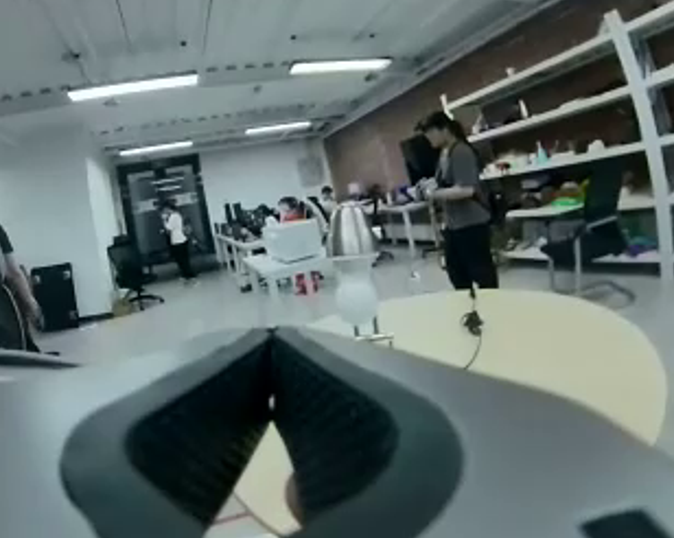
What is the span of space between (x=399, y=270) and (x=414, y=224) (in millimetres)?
1320

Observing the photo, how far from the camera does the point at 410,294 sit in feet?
11.579

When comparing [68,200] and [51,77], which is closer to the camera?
[51,77]

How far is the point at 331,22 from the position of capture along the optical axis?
8.651 feet

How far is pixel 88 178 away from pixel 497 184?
5.272 metres

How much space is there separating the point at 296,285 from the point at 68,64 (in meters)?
3.586

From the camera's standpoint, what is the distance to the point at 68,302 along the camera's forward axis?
11.672 ft

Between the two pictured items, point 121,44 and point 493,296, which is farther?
point 121,44

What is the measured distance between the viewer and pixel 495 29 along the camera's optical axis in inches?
115.99

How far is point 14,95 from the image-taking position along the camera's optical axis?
207.1 centimetres

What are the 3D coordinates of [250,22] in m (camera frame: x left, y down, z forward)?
(0.710, -2.124, 2.264)

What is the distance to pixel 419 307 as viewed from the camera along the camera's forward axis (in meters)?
1.163

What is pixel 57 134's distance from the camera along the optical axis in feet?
10.621

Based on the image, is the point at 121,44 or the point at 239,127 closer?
the point at 121,44

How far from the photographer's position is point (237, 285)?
4879mm

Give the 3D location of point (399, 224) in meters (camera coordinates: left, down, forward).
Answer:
(-1.071, -0.734, 5.690)

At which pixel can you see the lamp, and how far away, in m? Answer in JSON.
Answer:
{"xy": [355, 250], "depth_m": 0.364}

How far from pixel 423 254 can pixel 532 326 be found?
13.326 ft
